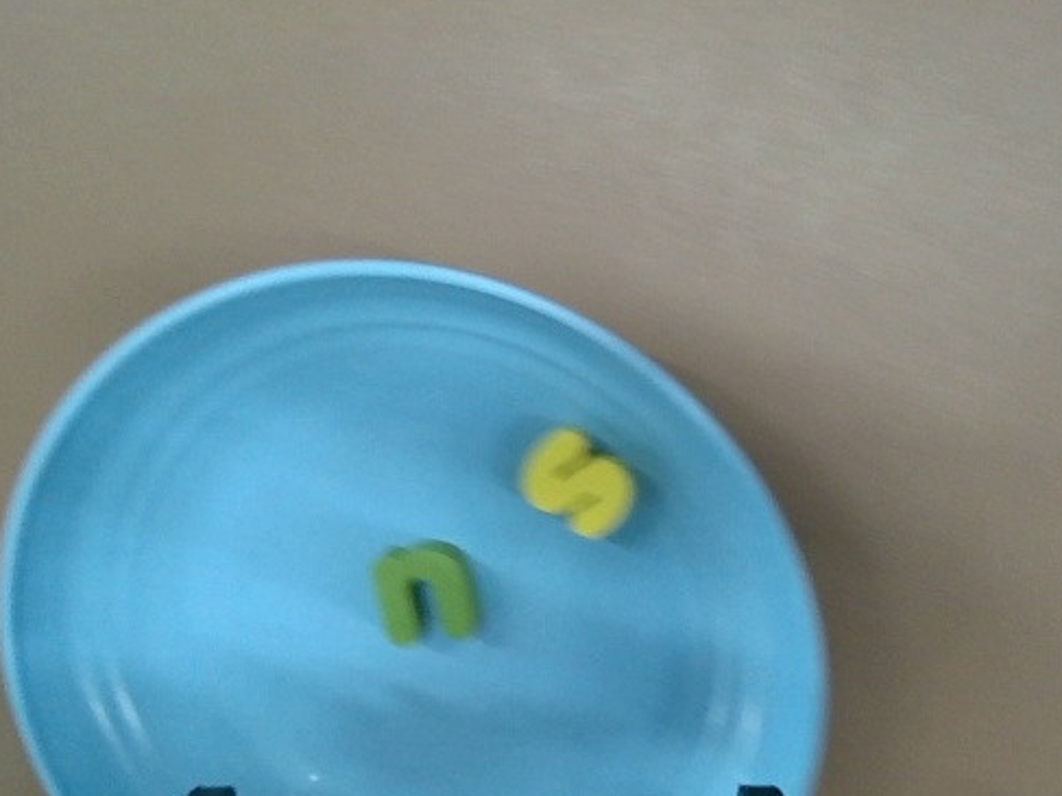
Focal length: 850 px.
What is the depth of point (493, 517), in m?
0.204
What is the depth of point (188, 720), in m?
0.230
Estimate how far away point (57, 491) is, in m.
0.201
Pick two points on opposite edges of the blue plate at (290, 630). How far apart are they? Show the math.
Real span: about 19.4 cm
Edges: (1, 630), (818, 630)
Apparent span = 818 - 1 = 817 px
